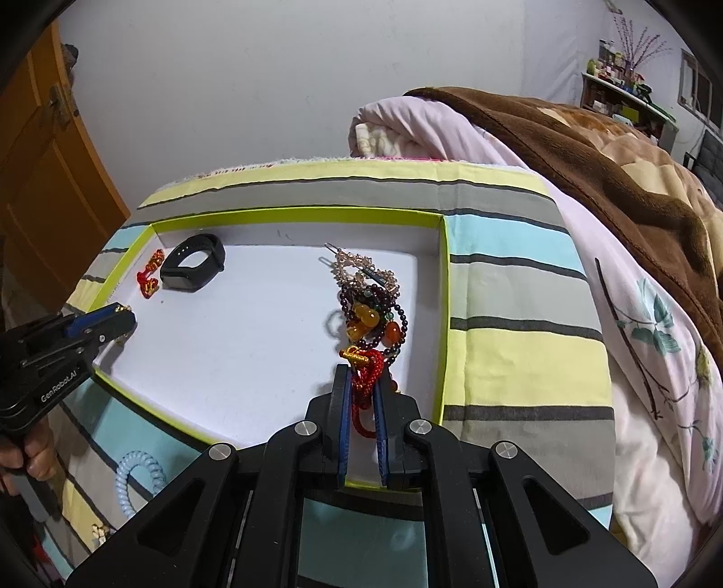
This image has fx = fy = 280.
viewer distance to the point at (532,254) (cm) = 17
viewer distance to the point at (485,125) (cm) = 37
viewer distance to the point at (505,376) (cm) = 13
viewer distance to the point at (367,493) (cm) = 11
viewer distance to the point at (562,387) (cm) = 12
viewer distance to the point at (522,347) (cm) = 13
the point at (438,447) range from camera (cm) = 7
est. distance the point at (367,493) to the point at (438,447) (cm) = 6
